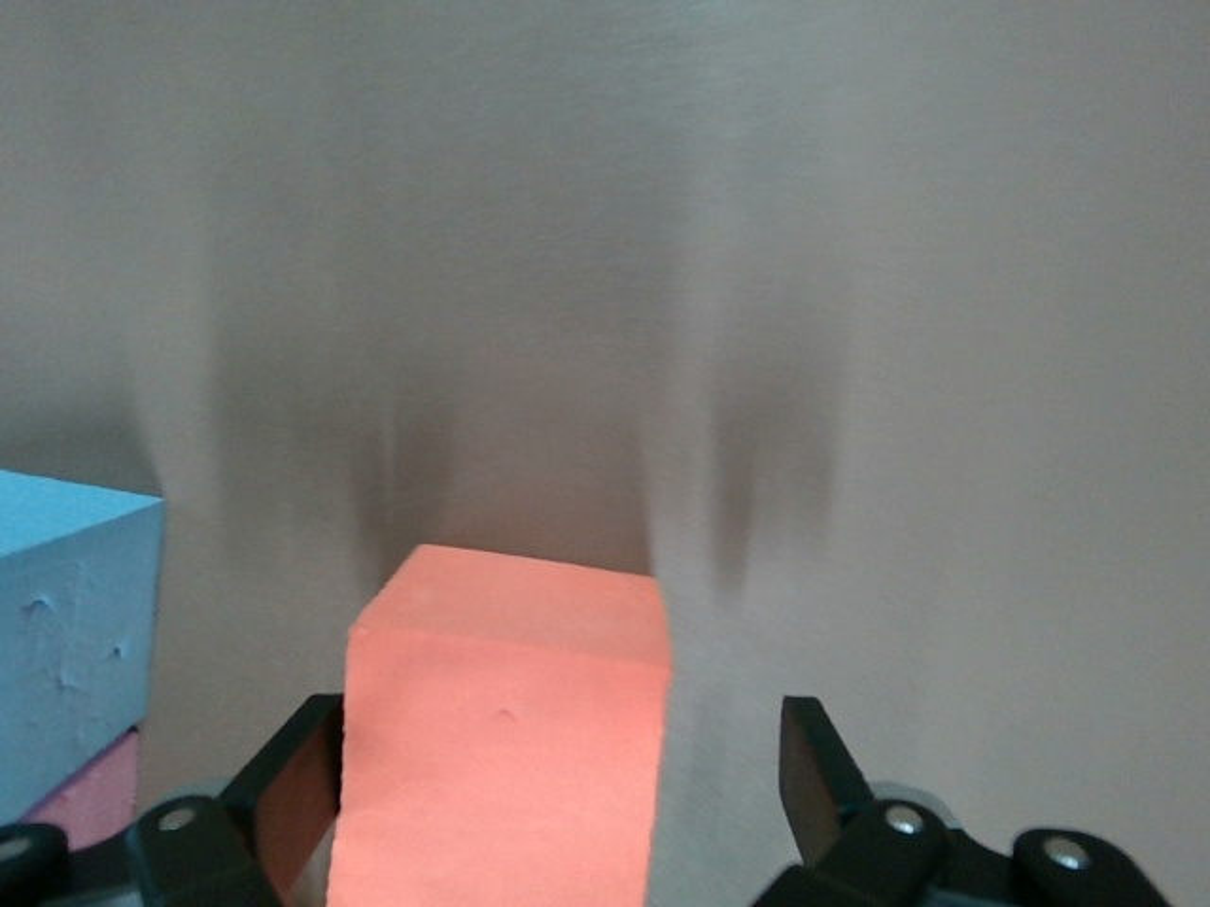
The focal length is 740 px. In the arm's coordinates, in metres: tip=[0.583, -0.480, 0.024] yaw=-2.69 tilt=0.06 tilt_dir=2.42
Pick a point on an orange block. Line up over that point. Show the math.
Orange block: pixel (505, 679)
Spot straight below the gripper: (565, 738)
Gap right in the image ~ -0.009 m
Gap up in the image ~ 0.028 m
Image right, in the arm's axes = (cos(yaw), sin(yaw)) = (cos(-2.69), sin(-2.69)) = (-0.900, -0.436)
Image up, in the arm's axes = (-sin(yaw), cos(yaw)) = (0.436, -0.900)
Move = gap right * image right + gap up * image up = -0.009 * (-0.900, -0.436) + 0.028 * (0.436, -0.900) = (0.020, -0.021) m
New position = tip + move = (0.583, -0.480) + (0.020, -0.021) = (0.603, -0.501) m
Length of the move = sqrt(0.020**2 + (-0.021)**2) = 0.029 m
Lined up before moving (within 0.02 m)? 0.029 >= 0.02, so no
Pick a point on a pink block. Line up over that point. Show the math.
Pink block: pixel (89, 807)
Spot straight below the gripper: (565, 738)
Gap right in the image ~ -0.120 m
Gap up in the image ~ -0.023 m
Image right, in the arm's axes = (cos(yaw), sin(yaw)) = (cos(-2.69), sin(-2.69)) = (-0.900, -0.436)
Image up, in the arm's axes = (-sin(yaw), cos(yaw)) = (0.436, -0.900)
Move = gap right * image right + gap up * image up = -0.120 * (-0.900, -0.436) + (-0.023) * (0.436, -0.900) = (0.098, 0.073) m
New position = tip + move = (0.583, -0.480) + (0.098, 0.073) = (0.681, -0.407) m
Length of the move = sqrt(0.098**2 + 0.073**2) = 0.122 m
Lined up before moving (within 0.02 m)? 0.122 >= 0.02, so no
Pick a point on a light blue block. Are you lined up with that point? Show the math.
Light blue block: pixel (82, 547)
Spot straight below the gripper: (565, 738)
Gap right in the image ~ -0.105 m
Gap up in the image ~ 0.047 m
Image right, in the arm's axes = (cos(yaw), sin(yaw)) = (cos(-2.69), sin(-2.69)) = (-0.900, -0.436)
Image up, in the arm's axes = (-sin(yaw), cos(yaw)) = (0.436, -0.900)
Move = gap right * image right + gap up * image up = -0.105 * (-0.900, -0.436) + 0.047 * (0.436, -0.900) = (0.115, 0.003) m
New position = tip + move = (0.583, -0.480) + (0.115, 0.003) = (0.698, -0.477) m
Length of the move = sqrt(0.115**2 + 0.003**2) = 0.115 m
Lined up (within 0.02 m)? 0.115 >= 0.02, so no
